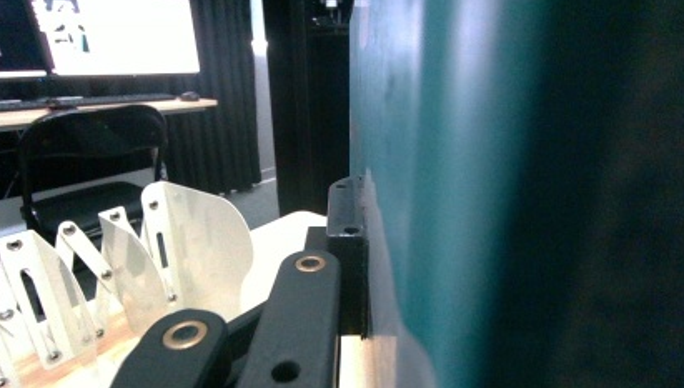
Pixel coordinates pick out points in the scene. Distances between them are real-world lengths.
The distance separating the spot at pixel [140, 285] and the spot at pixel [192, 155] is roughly 192 cm.
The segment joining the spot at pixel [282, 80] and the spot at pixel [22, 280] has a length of 127 cm.
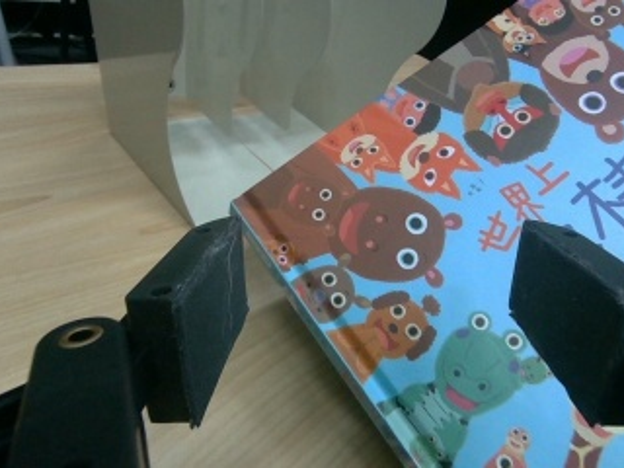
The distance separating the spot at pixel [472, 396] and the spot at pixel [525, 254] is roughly 8 cm.
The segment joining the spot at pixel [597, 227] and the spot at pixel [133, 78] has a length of 26 cm.
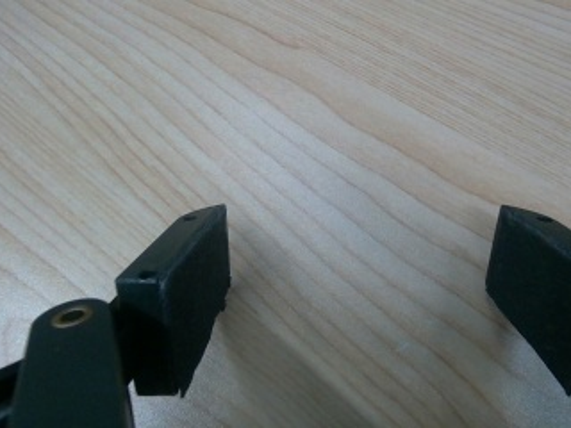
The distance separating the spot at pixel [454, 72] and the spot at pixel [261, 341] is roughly 12 cm.
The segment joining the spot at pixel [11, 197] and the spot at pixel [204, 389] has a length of 9 cm.
